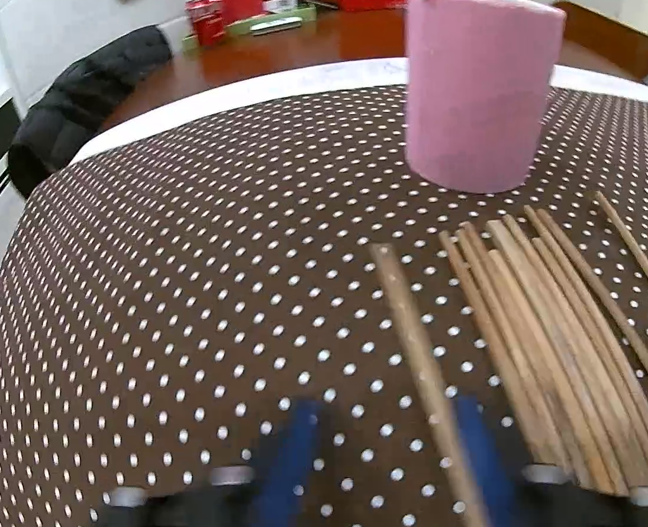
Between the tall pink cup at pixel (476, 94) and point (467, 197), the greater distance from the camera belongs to point (467, 197).
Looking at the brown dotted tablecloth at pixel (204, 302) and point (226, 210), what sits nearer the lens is the brown dotted tablecloth at pixel (204, 302).
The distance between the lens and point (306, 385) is 5.1 inches.
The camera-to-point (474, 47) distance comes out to 5.0 inches.
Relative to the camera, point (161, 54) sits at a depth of 25.1 inches.
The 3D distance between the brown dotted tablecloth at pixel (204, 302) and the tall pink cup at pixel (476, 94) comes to 6.1 inches.
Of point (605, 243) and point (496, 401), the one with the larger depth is point (605, 243).
